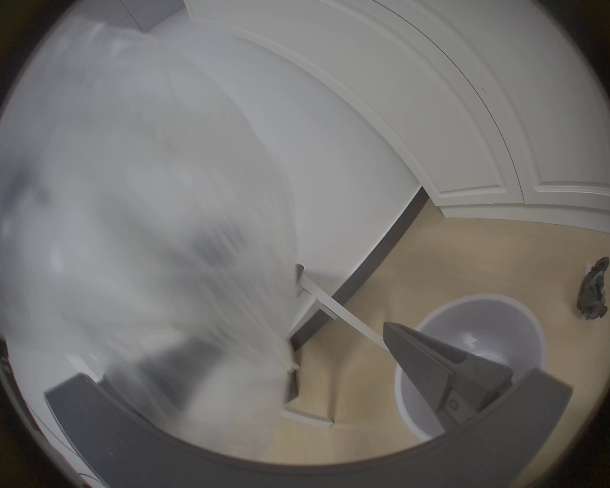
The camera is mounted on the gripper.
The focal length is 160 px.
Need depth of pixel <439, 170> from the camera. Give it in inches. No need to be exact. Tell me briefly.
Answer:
The range from the camera to pixel <439, 170> is 18 in.
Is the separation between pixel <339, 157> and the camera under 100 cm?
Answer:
Yes
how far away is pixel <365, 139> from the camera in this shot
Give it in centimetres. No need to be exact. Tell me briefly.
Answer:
Along the camera's viewing axis, pixel <365, 139> is 75 cm out.
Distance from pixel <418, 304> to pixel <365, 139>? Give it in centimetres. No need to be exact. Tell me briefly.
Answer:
The distance of pixel <365, 139> from pixel <418, 304> is about 82 cm.
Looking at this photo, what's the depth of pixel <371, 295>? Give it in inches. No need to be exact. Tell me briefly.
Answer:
Pixel <371, 295> sits 29 in from the camera.
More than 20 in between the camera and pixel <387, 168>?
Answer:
Yes
